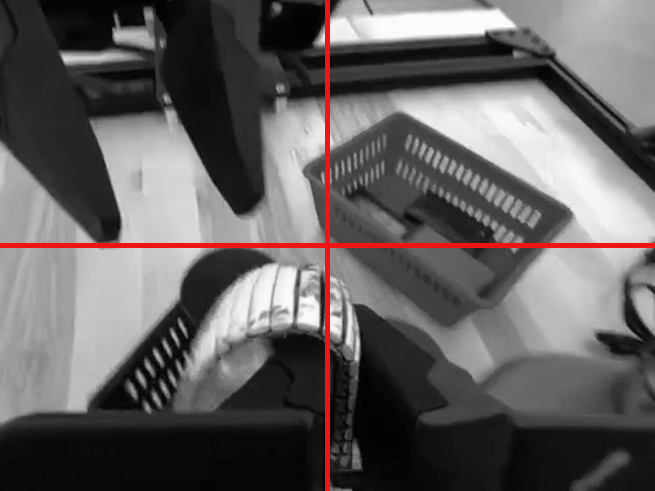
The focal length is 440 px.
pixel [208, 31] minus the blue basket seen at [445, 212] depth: -24cm.
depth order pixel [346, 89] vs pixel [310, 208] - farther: Pixel [346, 89].
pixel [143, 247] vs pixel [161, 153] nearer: Pixel [143, 247].
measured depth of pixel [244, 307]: 8cm.
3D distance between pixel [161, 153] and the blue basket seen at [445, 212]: 25cm.
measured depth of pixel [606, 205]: 40cm.
